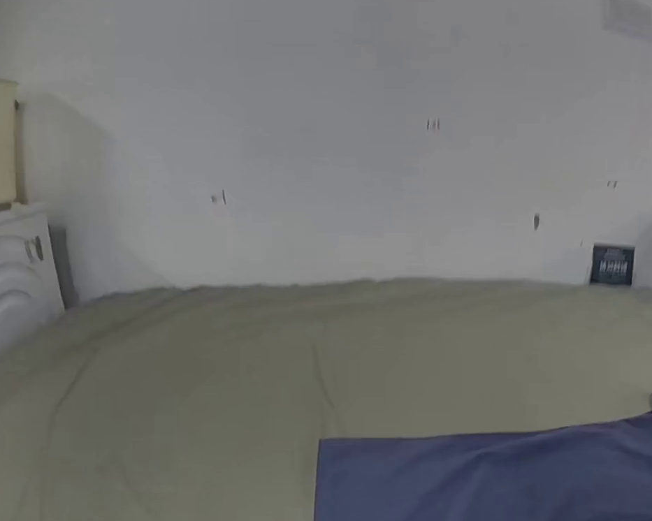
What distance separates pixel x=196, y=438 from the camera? approx. 43.1 cm
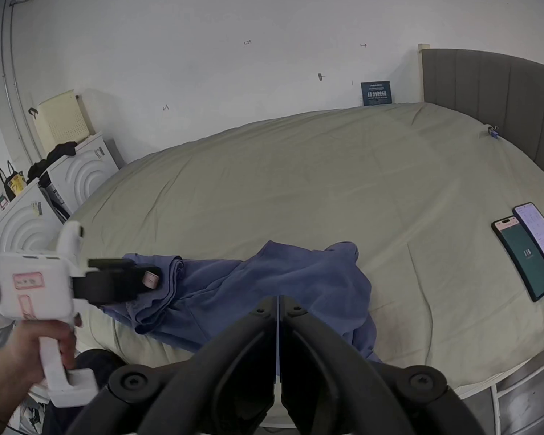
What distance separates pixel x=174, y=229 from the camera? approx. 44.0 cm
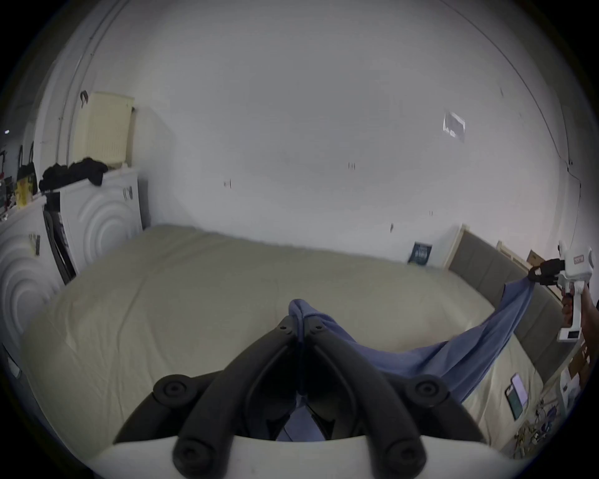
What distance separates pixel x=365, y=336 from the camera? approx. 45.5 cm
